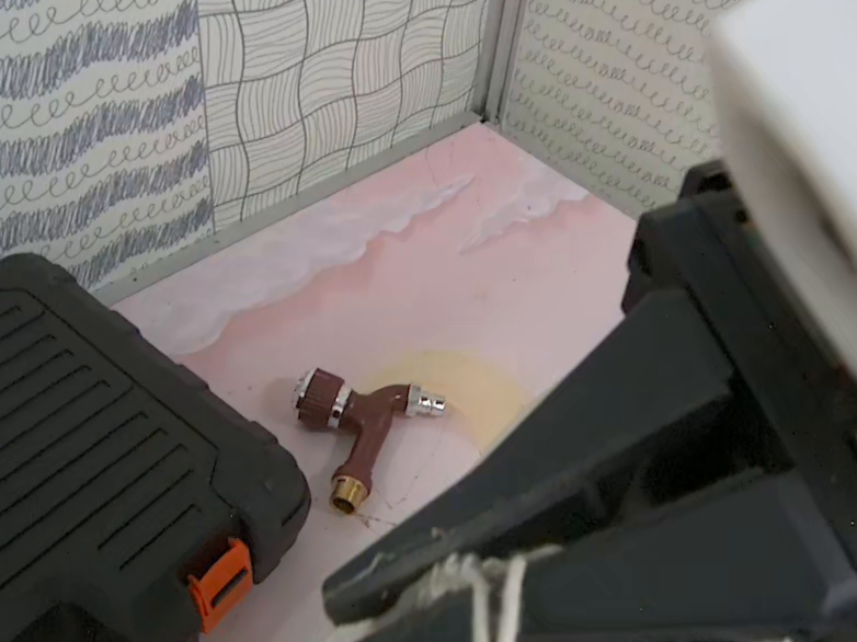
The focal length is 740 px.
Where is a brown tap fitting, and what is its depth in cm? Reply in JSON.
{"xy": [332, 409], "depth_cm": 52.7}
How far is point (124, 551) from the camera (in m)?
0.38
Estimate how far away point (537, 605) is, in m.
0.12
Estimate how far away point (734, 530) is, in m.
0.11
